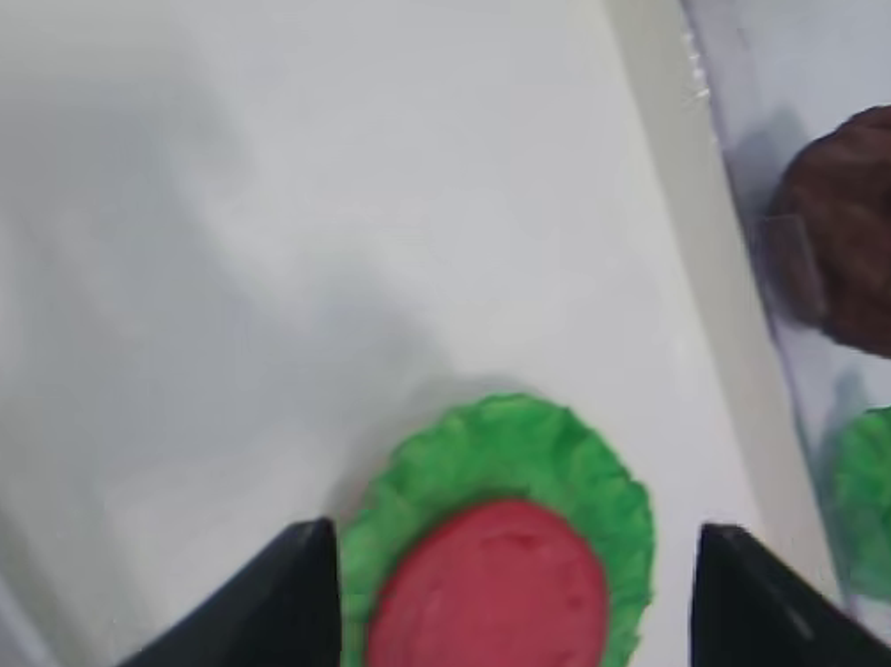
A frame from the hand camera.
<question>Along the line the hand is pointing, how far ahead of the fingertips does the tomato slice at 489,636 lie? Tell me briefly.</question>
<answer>I'd say 10.5 centimetres.</answer>
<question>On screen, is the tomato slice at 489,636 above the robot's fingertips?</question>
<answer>No.</answer>
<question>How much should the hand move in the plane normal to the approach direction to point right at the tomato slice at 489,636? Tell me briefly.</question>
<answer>Move the gripper 0.7 centimetres left and 9.9 centimetres down.</answer>
